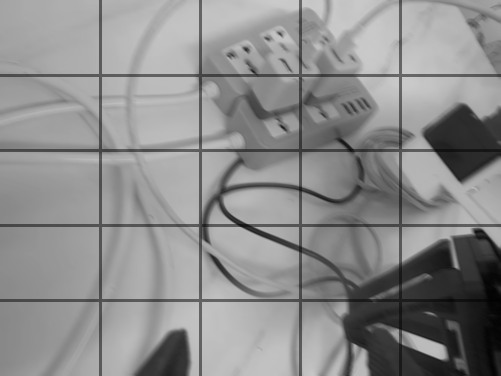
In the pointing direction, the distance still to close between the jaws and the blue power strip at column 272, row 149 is 0.164 metres.
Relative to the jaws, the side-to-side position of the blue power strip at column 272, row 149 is 0.006 metres left.
